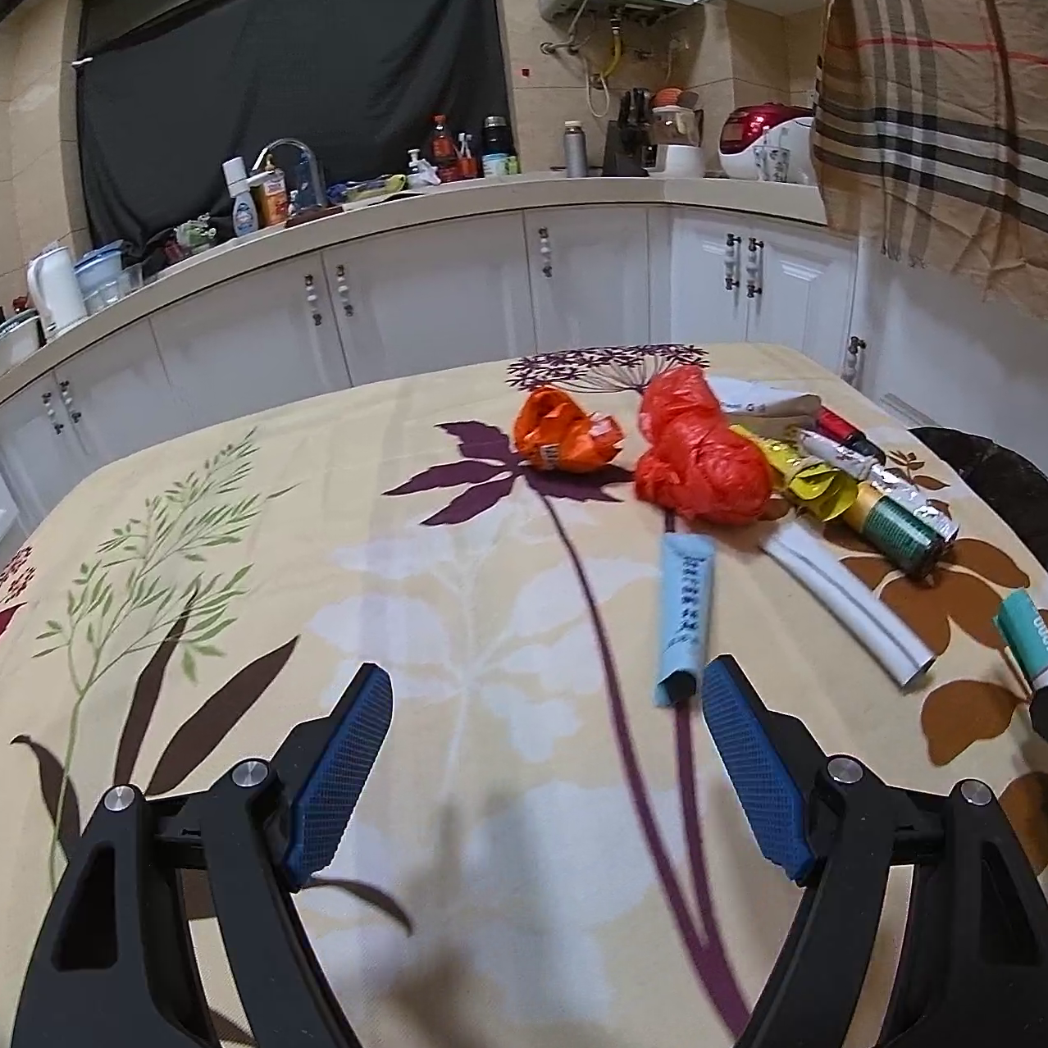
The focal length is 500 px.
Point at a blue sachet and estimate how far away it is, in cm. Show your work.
Pixel: (685, 618)
Edges: (657, 619), (711, 621)
Apparent size = sqrt((711 - 657)^2 + (621 - 619)^2) = 54 px
Real size ≈ 1.9 cm
Depth = focal length * real size / apparent size = 500 * 1.9 / 54 = 17.6 cm
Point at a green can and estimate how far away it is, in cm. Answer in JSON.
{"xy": [896, 536], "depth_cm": 18.3}
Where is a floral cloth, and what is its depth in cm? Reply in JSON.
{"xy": [293, 581], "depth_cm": 21.8}
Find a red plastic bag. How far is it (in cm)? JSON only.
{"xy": [703, 467], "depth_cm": 20.3}
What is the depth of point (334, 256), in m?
0.86
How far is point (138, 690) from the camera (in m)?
0.17
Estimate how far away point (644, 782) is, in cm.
13.7
